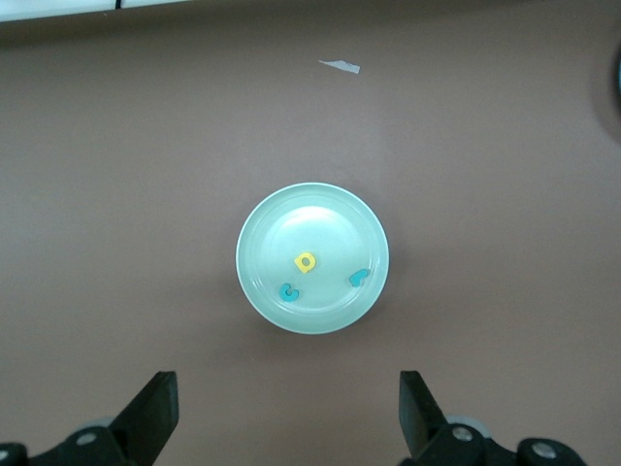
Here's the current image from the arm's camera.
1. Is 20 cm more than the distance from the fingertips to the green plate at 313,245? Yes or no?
No.
